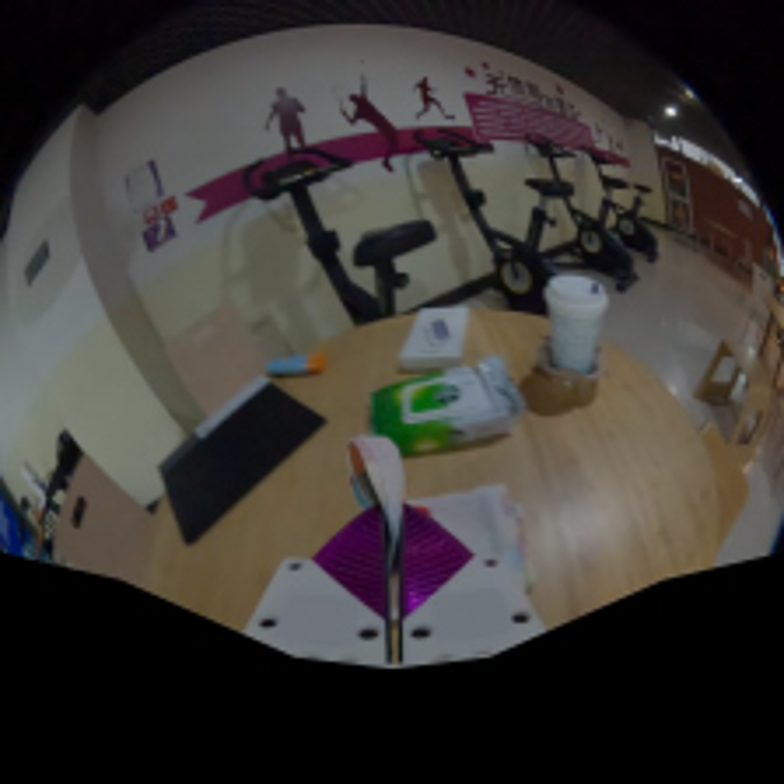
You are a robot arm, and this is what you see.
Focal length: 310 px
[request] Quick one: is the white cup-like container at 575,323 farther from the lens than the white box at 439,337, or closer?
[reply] Closer
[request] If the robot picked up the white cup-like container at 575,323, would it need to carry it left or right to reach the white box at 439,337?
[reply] Left
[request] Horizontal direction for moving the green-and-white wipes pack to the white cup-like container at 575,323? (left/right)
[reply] Right
